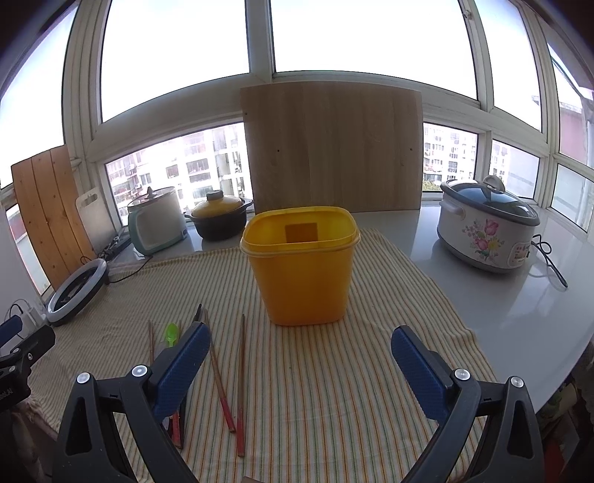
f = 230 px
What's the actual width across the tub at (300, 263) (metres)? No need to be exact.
~0.12 m.
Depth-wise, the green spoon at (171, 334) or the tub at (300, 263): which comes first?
The tub.
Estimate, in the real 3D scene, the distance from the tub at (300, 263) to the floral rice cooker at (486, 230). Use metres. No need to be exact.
~0.38 m.
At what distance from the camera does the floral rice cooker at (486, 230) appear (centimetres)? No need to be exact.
~33 cm.
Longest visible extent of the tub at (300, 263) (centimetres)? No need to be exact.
~18 cm.
